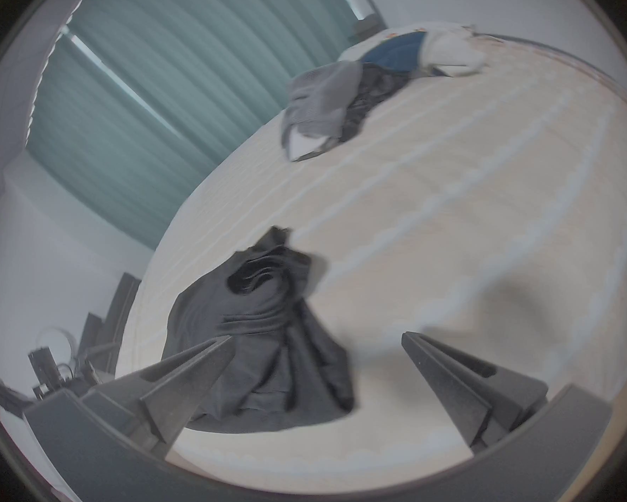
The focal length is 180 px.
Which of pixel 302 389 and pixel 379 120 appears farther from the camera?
pixel 379 120

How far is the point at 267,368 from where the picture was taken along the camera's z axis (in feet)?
0.48

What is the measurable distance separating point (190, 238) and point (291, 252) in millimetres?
530

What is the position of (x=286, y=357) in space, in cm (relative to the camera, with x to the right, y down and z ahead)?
(-2.3, 9.2, 14.4)

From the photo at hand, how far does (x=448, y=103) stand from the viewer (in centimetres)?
19.7

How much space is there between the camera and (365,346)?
0.413ft

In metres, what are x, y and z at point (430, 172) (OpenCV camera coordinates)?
(0.124, -0.083, 0.165)

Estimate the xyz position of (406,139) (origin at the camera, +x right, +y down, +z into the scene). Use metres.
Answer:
(0.127, -0.150, 0.209)

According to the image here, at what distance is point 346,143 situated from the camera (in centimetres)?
28.7

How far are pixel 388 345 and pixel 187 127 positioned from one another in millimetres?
1839

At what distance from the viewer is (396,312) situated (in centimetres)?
12.6

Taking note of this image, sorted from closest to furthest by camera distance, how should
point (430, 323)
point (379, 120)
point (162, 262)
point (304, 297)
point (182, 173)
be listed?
point (430, 323), point (304, 297), point (379, 120), point (162, 262), point (182, 173)

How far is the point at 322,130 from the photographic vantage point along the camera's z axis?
27.0 cm

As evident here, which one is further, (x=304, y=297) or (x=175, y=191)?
(x=175, y=191)

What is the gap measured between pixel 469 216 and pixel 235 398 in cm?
27.1

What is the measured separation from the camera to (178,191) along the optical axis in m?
1.54

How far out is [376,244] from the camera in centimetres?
16.4

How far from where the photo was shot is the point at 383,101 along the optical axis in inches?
11.97

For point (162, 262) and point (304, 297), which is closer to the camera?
point (304, 297)

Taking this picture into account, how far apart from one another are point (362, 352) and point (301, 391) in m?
0.06

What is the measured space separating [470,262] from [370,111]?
1.166 ft

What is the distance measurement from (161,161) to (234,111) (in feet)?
2.75

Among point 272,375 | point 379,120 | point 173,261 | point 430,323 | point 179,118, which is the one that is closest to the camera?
point 430,323
